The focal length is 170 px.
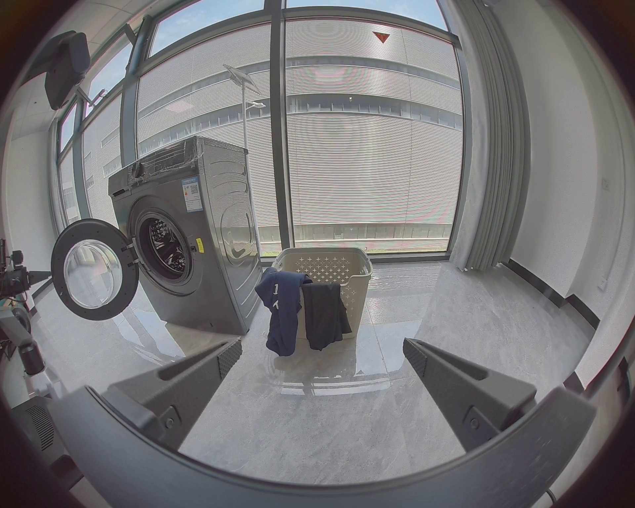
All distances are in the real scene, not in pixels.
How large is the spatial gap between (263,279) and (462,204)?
63.45 inches

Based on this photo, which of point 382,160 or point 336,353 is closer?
point 336,353

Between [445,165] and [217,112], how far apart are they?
182.3 cm

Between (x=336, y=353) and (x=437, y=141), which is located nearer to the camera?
(x=336, y=353)

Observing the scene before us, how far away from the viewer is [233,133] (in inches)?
39.33

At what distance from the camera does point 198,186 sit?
44.6 centimetres

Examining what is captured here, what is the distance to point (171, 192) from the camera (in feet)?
1.474

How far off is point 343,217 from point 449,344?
3.477 ft

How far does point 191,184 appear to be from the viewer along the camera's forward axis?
1.446ft

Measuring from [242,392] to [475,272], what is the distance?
5.831ft

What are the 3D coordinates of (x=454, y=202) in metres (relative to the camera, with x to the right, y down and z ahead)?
(1.188, -0.450, 1.220)

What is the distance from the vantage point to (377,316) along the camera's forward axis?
844mm

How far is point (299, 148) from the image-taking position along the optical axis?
107.0cm

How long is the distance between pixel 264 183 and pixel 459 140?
161.3 cm

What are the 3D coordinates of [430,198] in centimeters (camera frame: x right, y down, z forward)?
(91.9, -45.0, 122.0)

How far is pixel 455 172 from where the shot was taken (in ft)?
3.642

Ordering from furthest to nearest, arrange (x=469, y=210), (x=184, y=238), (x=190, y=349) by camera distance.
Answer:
(x=469, y=210) → (x=190, y=349) → (x=184, y=238)

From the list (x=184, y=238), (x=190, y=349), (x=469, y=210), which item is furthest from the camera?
(x=469, y=210)

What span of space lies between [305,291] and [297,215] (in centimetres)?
82.7

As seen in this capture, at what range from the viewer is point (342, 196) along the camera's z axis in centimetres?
122.5

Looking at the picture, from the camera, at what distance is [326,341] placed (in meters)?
0.609

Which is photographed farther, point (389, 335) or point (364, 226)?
point (364, 226)

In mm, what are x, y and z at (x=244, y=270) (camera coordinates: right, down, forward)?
(-342, 78, 763)
